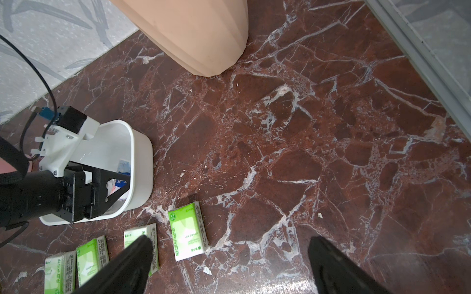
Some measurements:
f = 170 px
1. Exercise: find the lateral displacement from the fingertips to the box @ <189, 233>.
3 inches left.
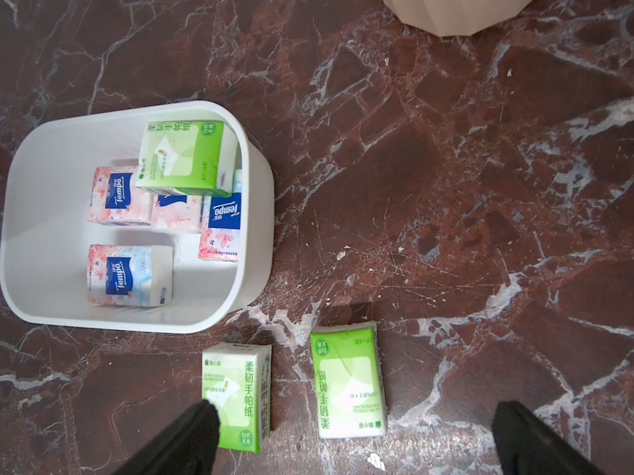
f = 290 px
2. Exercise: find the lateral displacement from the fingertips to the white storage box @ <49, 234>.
12 inches left.
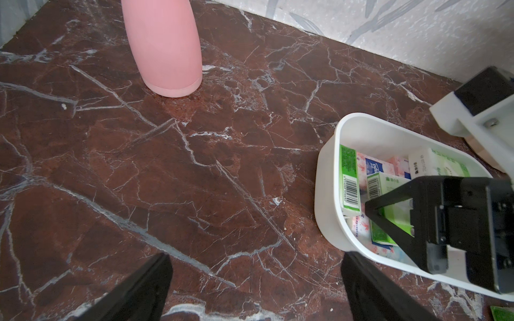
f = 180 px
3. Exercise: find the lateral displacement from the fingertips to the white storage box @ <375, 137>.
7 inches right.
